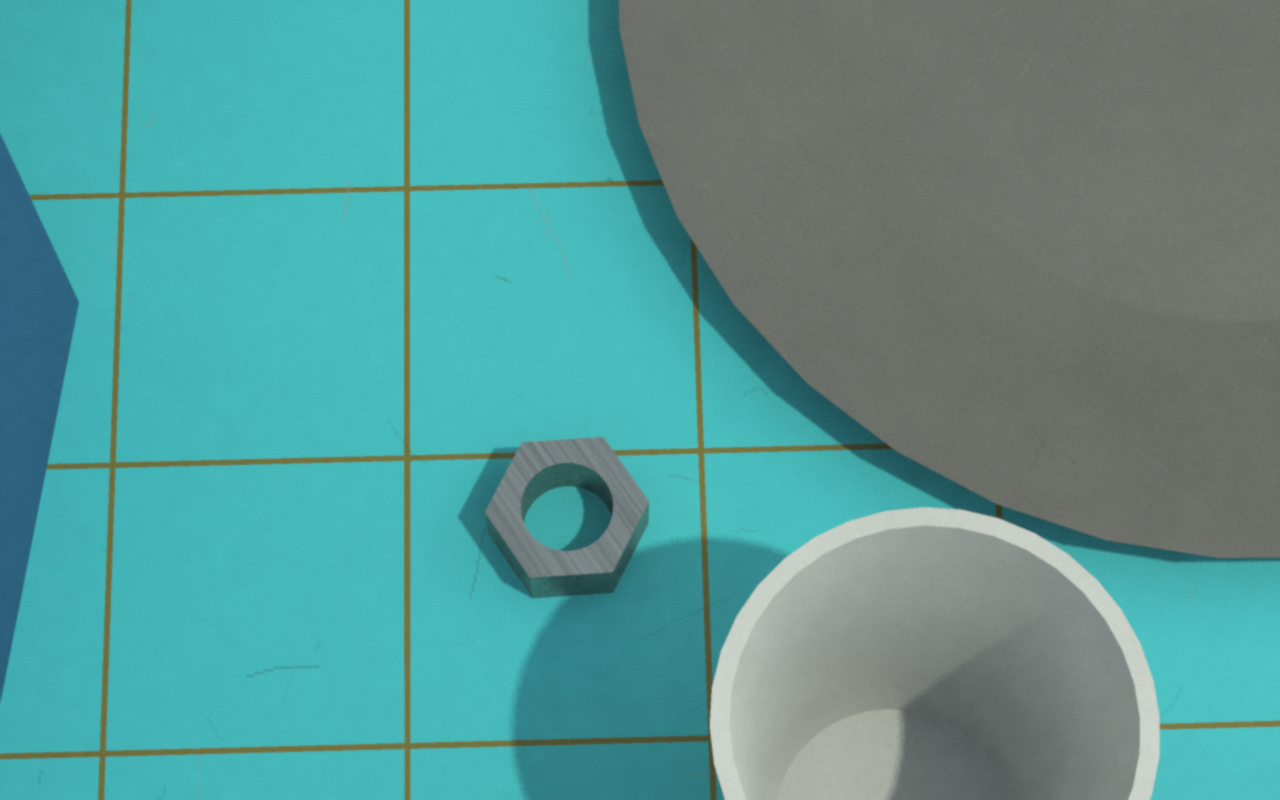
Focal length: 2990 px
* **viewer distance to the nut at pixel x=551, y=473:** 546 mm
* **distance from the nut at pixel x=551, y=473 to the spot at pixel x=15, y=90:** 133 mm
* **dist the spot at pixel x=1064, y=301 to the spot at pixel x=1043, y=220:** 18 mm
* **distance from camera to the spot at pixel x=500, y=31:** 586 mm
